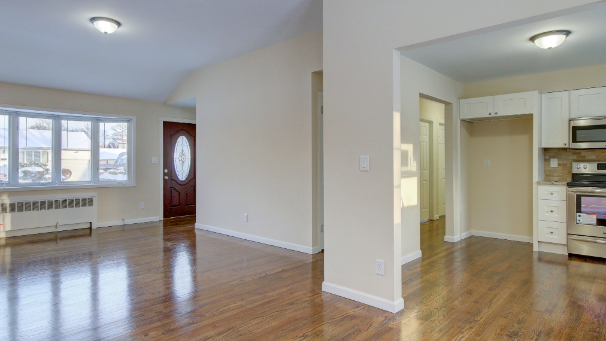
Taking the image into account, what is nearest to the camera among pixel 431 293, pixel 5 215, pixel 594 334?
pixel 594 334

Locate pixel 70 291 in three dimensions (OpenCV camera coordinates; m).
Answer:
(-2.08, 1.08, 3.23)

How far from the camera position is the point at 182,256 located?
176 inches

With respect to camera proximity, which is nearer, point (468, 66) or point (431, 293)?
point (431, 293)

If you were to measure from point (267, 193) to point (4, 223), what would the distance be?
4033 millimetres

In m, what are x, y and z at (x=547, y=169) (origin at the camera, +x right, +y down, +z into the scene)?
(3.36, -0.03, 5.42)

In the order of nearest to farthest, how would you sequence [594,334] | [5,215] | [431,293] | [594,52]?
[594,334], [431,293], [594,52], [5,215]

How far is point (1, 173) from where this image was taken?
5.45m

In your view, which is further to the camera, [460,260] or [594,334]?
[460,260]

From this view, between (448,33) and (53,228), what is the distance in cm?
639

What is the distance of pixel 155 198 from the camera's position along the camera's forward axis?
7.11 meters

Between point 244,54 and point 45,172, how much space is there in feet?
12.8

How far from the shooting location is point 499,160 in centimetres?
579

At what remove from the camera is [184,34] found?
443 centimetres

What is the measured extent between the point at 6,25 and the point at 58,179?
297cm

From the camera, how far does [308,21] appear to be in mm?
4169

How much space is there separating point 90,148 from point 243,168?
3.11m

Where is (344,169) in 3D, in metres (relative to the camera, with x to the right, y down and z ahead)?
(0.34, -0.02, 3.24)

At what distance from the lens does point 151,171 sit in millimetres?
6998

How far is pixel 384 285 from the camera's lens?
3013 millimetres

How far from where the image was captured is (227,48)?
5075mm

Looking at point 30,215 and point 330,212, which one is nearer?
point 330,212

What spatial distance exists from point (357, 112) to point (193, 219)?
201 inches
